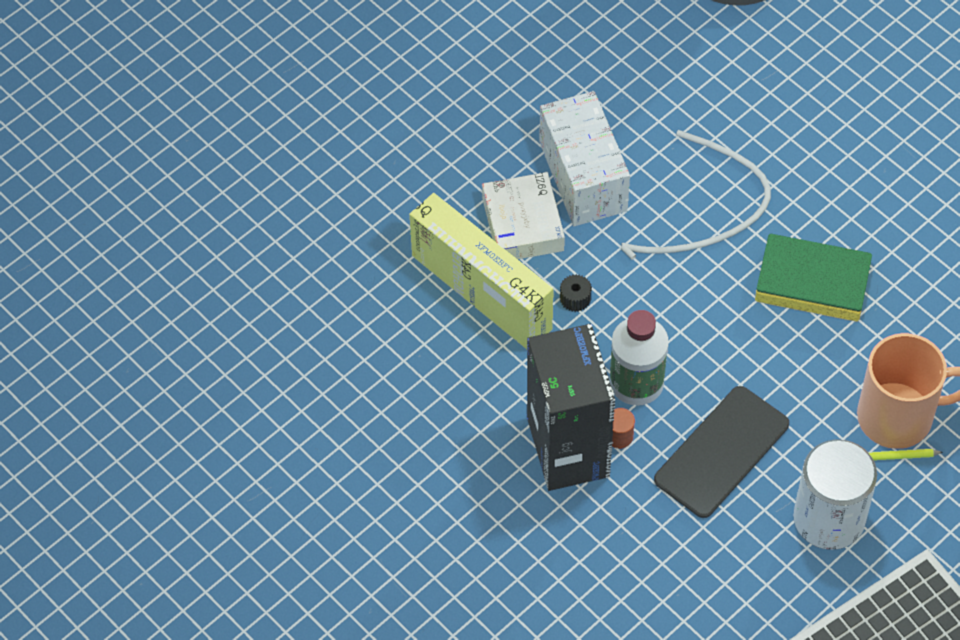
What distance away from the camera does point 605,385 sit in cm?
256.1

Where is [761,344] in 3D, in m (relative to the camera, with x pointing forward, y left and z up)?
(2.779, -0.303, -0.026)

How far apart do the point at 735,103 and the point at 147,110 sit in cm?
67.0

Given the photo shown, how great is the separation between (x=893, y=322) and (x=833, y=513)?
30.0 centimetres

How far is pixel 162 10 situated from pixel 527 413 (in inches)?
27.16

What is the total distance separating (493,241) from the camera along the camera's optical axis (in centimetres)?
274.7

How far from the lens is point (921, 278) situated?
2.819 m

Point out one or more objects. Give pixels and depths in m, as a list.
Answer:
- phone [721,451]: 2.705 m

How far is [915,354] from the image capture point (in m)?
2.689

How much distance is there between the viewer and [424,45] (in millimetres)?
2987

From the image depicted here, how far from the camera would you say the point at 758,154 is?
9.527 ft

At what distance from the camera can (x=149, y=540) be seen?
2670 millimetres

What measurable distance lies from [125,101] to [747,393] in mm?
792

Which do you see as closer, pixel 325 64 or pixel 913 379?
pixel 913 379

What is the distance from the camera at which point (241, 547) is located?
2.665 metres

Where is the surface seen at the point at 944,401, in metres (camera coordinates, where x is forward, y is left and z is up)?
(2.709, -0.487, -0.085)

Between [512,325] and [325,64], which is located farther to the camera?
[325,64]
